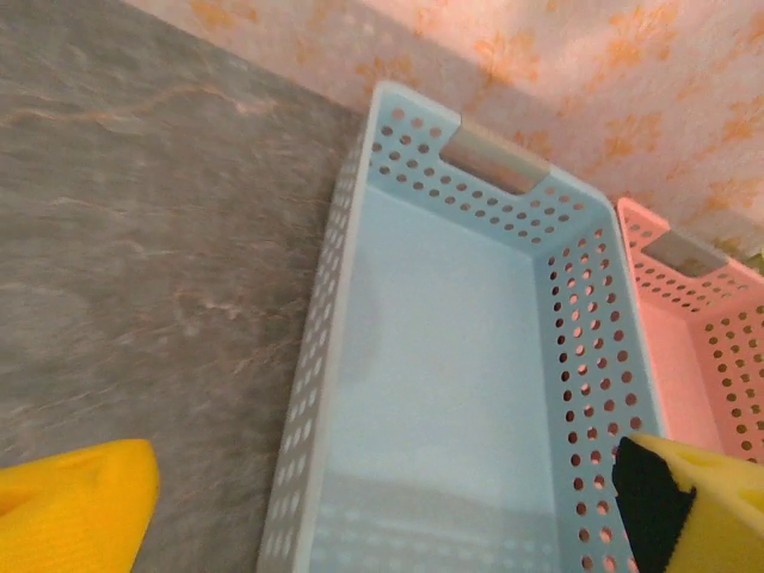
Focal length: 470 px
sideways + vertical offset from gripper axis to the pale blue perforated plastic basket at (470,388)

Move 6.1 cm right and 13.0 cm down.

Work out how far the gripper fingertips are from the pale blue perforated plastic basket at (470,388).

Close to 23.9 cm.

